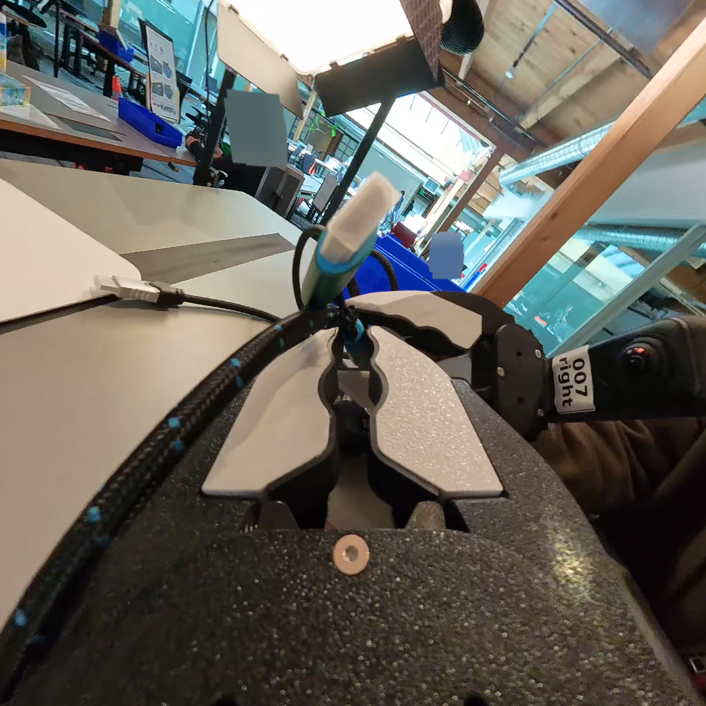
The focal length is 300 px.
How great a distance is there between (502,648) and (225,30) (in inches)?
24.73

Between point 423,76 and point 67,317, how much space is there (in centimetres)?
59.3

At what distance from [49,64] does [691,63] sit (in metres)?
5.78

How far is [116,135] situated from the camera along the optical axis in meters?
1.57

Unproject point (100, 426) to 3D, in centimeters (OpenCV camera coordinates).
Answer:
(-12.8, 3.7, 15.0)

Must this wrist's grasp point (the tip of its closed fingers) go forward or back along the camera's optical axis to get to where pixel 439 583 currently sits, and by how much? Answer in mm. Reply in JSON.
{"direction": "back", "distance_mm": 98}

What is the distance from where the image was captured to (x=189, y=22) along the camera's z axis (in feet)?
15.08

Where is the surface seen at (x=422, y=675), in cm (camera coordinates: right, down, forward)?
(0.9, 4.1, 3.8)

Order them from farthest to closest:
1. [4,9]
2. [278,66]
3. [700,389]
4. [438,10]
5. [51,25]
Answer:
[51,25] → [4,9] → [278,66] → [438,10] → [700,389]

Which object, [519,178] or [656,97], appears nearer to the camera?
[656,97]

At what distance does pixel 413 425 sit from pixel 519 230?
19.569ft

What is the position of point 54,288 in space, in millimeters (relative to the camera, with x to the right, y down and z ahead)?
(-194, -42, 193)

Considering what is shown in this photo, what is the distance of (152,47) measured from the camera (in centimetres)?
189.6

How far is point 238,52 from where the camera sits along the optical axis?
420 millimetres

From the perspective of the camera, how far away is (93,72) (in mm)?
4239

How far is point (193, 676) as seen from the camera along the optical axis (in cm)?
3.8

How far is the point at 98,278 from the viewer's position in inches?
8.05

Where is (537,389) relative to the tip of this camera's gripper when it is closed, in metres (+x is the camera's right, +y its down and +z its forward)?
(0.122, 0.033, 0.050)

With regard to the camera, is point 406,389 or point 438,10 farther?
point 438,10

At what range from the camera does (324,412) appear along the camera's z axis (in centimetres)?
8.3

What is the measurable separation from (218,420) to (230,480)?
0.064ft

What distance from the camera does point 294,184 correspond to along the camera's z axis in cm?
176.8

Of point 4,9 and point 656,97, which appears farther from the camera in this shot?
point 4,9

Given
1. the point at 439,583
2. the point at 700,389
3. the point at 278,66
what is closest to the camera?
the point at 439,583

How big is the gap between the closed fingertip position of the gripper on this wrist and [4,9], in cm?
505.5

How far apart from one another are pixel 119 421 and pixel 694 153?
4.70 m

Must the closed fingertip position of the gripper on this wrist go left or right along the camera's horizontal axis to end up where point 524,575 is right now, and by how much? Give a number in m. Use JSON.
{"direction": "right", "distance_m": 0.028}
